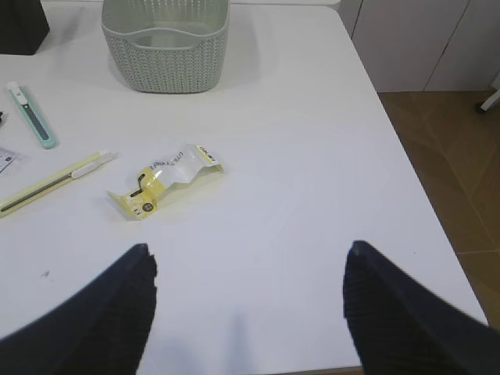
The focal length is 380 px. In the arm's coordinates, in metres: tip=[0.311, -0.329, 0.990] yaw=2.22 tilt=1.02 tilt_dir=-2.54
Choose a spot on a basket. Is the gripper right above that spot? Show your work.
Basket: at (176, 58)
Spot straight below the gripper: (223, 362)
Offset right in the picture ≈ -0.064 m
Offset up in the picture ≈ 0.323 m
Picture right, in the arm's axes = (cos(yaw), sin(yaw)) = (cos(2.22), sin(2.22)) = (-0.605, 0.797)
Picture up, in the arm's axes = (-sin(yaw), cos(yaw)) = (-0.797, -0.605)
Move = offset right · picture right + offset up · picture up = -0.064 · (-0.605, 0.797) + 0.323 · (-0.797, -0.605) = (-0.219, -0.246) m
New position = tip + move = (0.311, -0.329) + (-0.219, -0.246) = (0.092, -0.575) m
Distance to move = √((-0.219)² + (-0.246)²) = 0.329 m
Lined up (within 0.02 m)? 0.329 ≥ 0.02, so no
